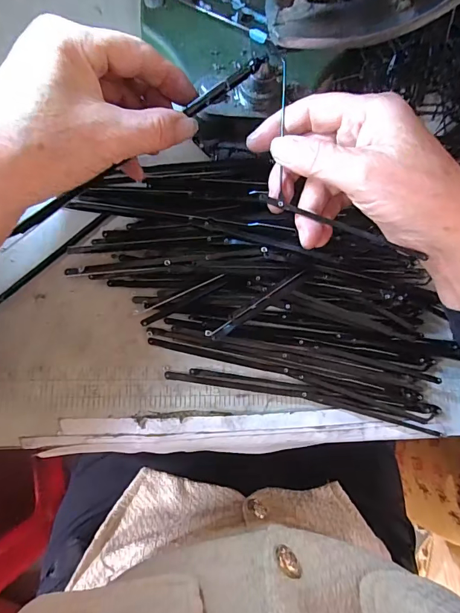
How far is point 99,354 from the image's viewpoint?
0.256 meters

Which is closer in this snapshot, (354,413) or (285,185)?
(285,185)

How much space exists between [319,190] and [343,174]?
1.27 inches

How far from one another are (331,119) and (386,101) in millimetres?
29

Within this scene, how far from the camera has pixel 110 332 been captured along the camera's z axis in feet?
0.850

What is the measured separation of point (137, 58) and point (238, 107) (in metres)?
0.080

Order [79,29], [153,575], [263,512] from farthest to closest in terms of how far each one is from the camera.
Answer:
[263,512]
[153,575]
[79,29]

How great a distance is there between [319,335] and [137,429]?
0.436 feet

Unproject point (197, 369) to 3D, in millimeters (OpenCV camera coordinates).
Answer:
(-21, 41, 262)

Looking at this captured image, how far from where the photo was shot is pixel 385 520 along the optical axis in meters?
0.405

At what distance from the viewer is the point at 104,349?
10.12 inches

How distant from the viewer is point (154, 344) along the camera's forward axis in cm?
26.1

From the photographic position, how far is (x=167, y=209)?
0.272 meters

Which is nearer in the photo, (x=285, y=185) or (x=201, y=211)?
(x=285, y=185)

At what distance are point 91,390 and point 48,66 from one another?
0.174 meters

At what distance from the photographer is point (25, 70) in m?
0.174

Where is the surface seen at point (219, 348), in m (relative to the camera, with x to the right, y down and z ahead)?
(-0.007, 0.028, 0.267)

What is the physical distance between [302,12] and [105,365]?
22.8 centimetres

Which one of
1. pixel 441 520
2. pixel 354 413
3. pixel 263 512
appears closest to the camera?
pixel 354 413

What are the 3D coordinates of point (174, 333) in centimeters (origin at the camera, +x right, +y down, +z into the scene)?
(-3.6, 1.8, 26.4)

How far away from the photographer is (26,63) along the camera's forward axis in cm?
17.4

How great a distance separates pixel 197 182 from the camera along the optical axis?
275 millimetres
